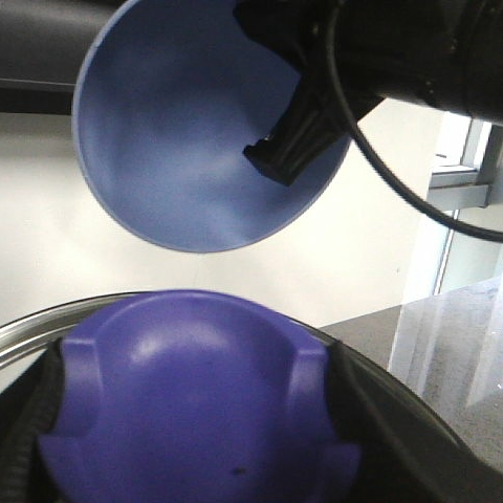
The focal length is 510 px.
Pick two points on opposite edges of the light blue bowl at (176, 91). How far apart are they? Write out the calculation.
True span ≈ 13.3 cm
Edges: (101, 30), (280, 229)
Span in the image = √((280 - 101)² + (229 - 30)²) = 268 px
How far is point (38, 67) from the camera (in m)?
0.383
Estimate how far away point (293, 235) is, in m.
0.660
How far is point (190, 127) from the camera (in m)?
0.297
